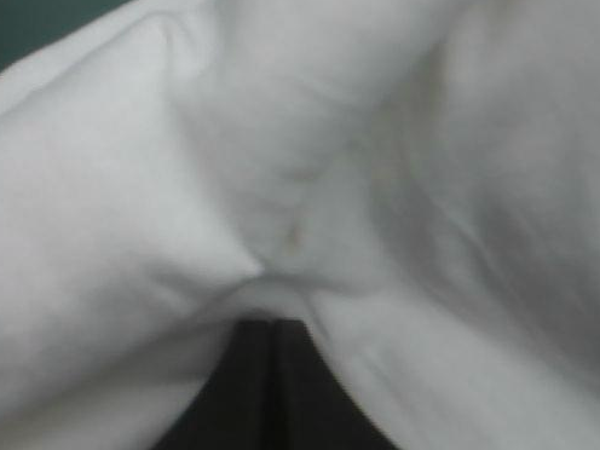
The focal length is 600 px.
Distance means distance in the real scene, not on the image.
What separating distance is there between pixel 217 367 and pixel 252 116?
1.64 inches

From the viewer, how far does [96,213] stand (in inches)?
3.82

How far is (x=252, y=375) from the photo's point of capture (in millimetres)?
94

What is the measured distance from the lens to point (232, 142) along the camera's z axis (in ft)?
0.331

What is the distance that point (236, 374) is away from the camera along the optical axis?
9.4 cm

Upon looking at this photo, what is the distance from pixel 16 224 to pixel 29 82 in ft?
0.110

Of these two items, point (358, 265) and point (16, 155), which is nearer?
point (16, 155)

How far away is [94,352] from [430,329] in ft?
0.214

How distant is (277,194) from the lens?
0.107m

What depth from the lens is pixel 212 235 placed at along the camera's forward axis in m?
0.102

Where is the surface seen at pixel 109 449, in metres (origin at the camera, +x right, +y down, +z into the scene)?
(-0.037, 0.044, 0.117)

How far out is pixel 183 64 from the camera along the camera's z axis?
0.336 ft

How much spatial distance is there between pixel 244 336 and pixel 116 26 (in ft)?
0.217

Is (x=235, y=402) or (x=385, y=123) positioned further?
(x=385, y=123)

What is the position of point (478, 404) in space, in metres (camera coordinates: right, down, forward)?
(0.035, 0.036, 0.123)

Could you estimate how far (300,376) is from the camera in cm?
9.4

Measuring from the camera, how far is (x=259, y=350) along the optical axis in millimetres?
102

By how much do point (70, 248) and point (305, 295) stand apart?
0.046 meters

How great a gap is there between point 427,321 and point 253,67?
6.2 cm

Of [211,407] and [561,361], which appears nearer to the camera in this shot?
[211,407]

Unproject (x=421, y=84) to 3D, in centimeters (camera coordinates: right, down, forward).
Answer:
(2.3, -2.7, 11.4)
